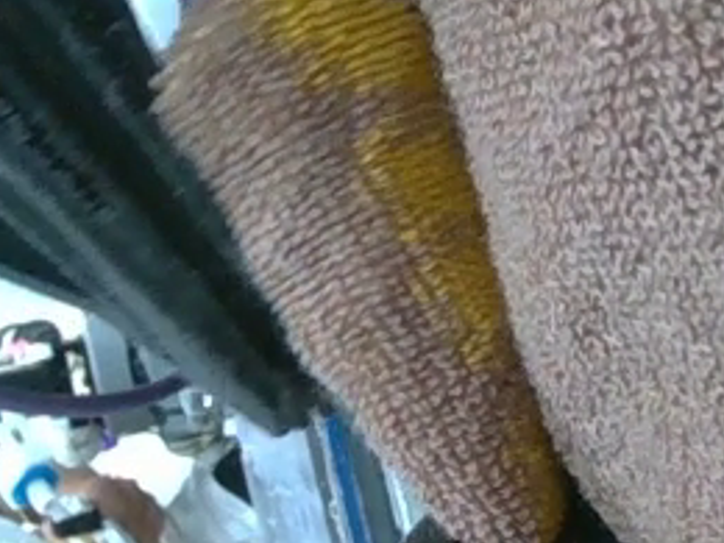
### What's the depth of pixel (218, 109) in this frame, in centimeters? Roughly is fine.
approx. 13 centimeters

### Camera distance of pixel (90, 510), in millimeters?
approx. 1086 millimeters

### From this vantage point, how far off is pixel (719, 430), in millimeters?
approx. 86 millimeters

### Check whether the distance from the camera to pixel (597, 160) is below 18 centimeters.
yes

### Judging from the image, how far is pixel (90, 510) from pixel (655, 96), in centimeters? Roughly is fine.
approx. 106 centimeters

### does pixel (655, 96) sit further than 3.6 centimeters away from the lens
yes

